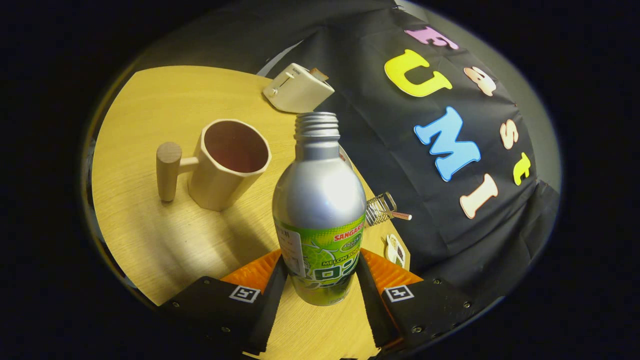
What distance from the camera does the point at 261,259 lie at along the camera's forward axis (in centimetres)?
11.8

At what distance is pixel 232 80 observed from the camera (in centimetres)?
40.8

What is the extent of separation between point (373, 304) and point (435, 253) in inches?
37.67

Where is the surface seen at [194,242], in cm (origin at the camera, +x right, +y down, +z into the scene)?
(-17.1, 8.4, 15.3)

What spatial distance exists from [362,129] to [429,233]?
2.307 ft

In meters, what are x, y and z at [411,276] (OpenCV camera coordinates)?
(0.061, 0.072, 0.086)

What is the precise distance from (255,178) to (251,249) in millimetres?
126

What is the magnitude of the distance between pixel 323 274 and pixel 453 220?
0.87m

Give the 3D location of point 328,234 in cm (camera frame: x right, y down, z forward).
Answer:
(0.2, 3.0, 8.6)

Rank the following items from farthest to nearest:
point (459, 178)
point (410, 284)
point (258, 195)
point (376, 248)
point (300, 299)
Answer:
point (459, 178)
point (376, 248)
point (258, 195)
point (300, 299)
point (410, 284)

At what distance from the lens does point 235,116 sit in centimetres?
33.9

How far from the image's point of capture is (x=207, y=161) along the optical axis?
0.12 meters

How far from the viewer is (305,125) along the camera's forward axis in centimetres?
8.4

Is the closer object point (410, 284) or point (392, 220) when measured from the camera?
point (410, 284)

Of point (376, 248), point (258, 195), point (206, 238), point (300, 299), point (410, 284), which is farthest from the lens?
point (376, 248)

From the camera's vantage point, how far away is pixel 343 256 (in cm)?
9.8

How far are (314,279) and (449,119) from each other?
85.8 cm

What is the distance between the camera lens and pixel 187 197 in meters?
0.18

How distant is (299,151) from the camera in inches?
3.58

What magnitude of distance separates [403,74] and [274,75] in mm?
793

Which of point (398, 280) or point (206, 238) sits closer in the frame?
point (398, 280)

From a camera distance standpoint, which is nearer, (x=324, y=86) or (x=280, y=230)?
(x=280, y=230)

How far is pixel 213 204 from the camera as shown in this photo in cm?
18.1
